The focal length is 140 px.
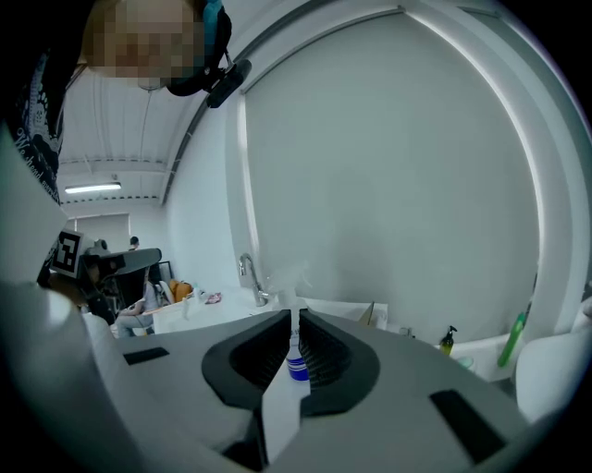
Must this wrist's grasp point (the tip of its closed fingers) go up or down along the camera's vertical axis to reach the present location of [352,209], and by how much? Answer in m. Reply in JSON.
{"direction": "up", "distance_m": 0.175}

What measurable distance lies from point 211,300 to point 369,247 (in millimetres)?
938

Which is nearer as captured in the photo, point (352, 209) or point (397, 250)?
point (397, 250)

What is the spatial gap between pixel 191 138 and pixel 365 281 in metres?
2.444

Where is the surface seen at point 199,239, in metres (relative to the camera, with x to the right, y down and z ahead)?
(-0.934, 0.027, 1.188)

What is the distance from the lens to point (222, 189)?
86.2cm

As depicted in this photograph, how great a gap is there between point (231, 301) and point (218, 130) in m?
1.296

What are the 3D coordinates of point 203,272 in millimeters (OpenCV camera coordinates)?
(-898, 342, 1194)

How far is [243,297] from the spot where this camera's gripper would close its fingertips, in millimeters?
739

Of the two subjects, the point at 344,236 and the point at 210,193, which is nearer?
the point at 344,236

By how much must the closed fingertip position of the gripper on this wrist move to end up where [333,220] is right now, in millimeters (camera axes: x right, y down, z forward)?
(181, -131, 535)

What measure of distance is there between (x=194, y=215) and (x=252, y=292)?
42.30 inches

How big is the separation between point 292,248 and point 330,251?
8.96 inches

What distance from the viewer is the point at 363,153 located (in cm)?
52.8

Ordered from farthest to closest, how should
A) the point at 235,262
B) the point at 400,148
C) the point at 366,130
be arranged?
the point at 235,262
the point at 366,130
the point at 400,148

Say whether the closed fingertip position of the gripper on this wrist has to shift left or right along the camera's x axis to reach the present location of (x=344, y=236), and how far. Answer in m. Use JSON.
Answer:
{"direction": "right", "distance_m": 0.226}

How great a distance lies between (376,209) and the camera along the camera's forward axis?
526mm

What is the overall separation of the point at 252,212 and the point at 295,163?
1.484 feet

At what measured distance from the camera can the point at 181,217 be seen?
1.595m

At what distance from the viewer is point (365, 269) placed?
1.878 ft

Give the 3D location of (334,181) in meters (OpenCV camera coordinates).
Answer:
(0.178, -0.261, 0.620)

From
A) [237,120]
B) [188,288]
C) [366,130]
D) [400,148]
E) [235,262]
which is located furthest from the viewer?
[188,288]

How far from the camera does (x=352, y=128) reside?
533 millimetres

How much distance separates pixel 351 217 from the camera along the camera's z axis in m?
0.591

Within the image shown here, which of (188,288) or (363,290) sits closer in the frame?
(363,290)

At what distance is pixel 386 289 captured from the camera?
52.3 cm

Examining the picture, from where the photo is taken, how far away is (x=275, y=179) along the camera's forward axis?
828 millimetres
